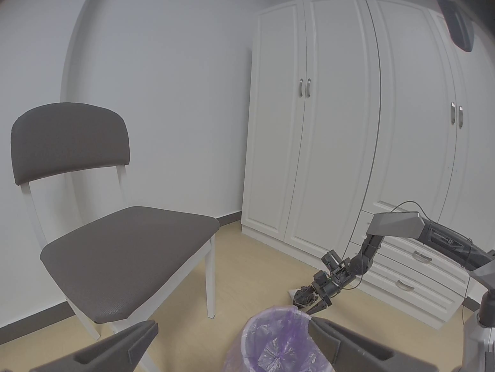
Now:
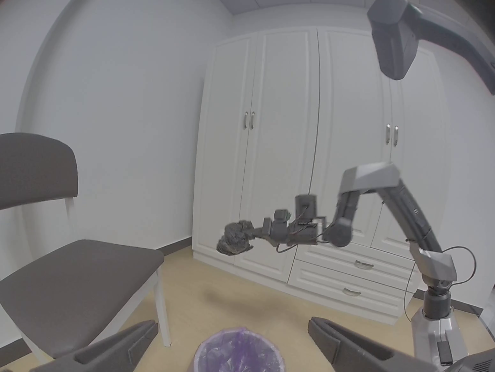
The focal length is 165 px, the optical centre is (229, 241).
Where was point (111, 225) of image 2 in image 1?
[162, 196]
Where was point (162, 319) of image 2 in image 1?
[211, 289]
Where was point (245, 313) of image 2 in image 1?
[292, 293]
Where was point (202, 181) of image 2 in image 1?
[254, 153]
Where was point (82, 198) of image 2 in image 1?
[134, 166]
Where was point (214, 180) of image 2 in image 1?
[267, 152]
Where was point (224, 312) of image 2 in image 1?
[271, 290]
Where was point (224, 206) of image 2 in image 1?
[277, 180]
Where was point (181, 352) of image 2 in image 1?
[224, 325]
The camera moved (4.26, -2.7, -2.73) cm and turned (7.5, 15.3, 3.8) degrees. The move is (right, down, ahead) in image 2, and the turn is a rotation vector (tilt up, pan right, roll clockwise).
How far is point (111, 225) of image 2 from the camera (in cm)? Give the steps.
Match in image 1: (162, 196)
Lens distortion: too large to triangulate
Estimated depth ≈ 89.6 cm
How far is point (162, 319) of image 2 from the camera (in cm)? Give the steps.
Match in image 1: (211, 289)
Lens distortion: too large to triangulate
Estimated depth ≈ 54.6 cm
